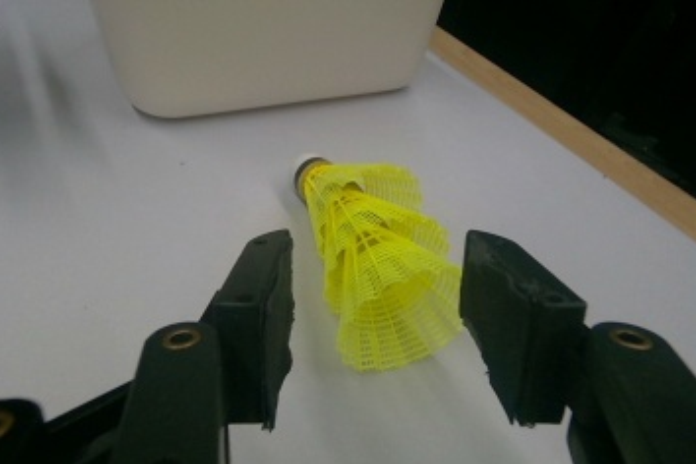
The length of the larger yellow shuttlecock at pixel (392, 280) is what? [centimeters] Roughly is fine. 10cm
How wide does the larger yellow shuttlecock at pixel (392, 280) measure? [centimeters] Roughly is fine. 6cm
